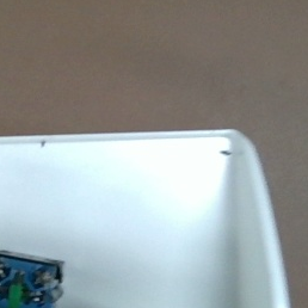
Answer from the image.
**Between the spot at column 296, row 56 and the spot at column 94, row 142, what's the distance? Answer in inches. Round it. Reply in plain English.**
The estimated distance from the spot at column 94, row 142 to the spot at column 296, row 56 is 12 inches.

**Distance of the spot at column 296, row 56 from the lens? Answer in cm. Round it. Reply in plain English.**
The camera sees the spot at column 296, row 56 at a depth of 46 centimetres.

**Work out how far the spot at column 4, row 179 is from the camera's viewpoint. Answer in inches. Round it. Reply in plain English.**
The spot at column 4, row 179 is at a depth of 9 inches.

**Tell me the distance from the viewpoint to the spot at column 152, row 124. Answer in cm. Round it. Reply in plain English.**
The distance between the lens and the spot at column 152, row 124 is 45 centimetres.

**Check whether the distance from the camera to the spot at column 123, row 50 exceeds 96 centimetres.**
no

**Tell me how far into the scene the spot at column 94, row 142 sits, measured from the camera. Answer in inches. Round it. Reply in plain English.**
The depth of the spot at column 94, row 142 is 9 inches.

